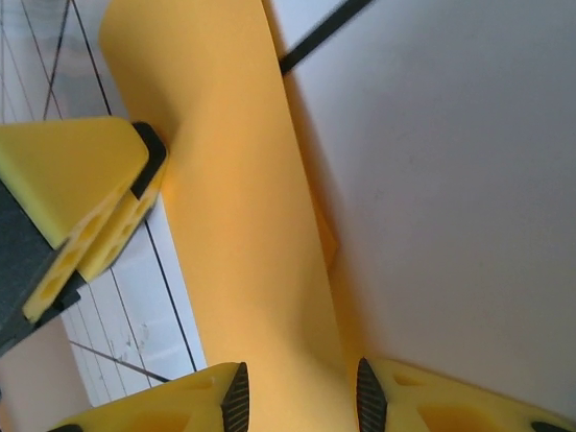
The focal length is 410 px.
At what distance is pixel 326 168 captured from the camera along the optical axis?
0.091 metres

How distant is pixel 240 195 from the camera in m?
0.120

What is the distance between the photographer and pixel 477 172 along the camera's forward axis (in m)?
0.064

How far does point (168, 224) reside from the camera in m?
0.169

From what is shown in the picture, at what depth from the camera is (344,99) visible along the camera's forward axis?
0.082 m

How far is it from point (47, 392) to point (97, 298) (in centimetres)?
38.1

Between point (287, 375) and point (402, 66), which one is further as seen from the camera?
point (287, 375)

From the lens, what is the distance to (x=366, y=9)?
0.073m

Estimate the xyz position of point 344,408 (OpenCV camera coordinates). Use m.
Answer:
(0.015, 0.050, 0.104)

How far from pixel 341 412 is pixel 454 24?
0.301 feet

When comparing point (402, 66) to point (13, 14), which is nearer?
point (402, 66)

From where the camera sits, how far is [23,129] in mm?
105

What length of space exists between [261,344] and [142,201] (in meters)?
0.069

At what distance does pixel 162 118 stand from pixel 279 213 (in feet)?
0.228

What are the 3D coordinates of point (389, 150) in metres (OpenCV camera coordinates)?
(0.019, -0.012, 0.077)

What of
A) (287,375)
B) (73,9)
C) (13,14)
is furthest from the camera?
(13,14)

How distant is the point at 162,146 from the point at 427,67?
107 millimetres

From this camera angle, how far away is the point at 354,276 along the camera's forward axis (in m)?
0.092

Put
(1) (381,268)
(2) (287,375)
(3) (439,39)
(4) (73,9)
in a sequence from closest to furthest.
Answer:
(3) (439,39), (1) (381,268), (2) (287,375), (4) (73,9)

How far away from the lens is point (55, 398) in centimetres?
60.5

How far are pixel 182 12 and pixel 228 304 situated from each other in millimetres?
93

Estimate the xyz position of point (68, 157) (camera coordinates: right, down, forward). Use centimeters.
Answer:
(-5.9, -1.6, 11.1)

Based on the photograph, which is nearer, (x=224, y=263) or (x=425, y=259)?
(x=425, y=259)
